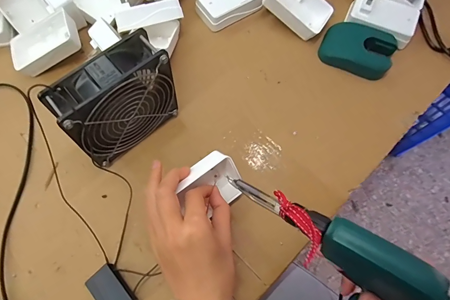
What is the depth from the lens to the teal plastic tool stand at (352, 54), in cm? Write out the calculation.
Opposite edges: (322, 40), (391, 64)
Real size parallel to the image plane ≈ 10.0 cm
Size in the image = √((391 - 322)² + (64 - 40)²) = 73 px
Focal length ≈ 300 px
Depth = focal length × real size / size in the image = 300 × 10.0 / 73 = 41.1 cm
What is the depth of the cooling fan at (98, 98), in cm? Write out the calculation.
Opposite edges: (64, 132), (168, 56)
Real size parallel to the image plane ≈ 14.1 cm
Size in the image = √((168 - 64)² + (132 - 56)²) = 129 px
Depth = focal length × real size / size in the image = 300 × 14.1 / 129 = 32.8 cm
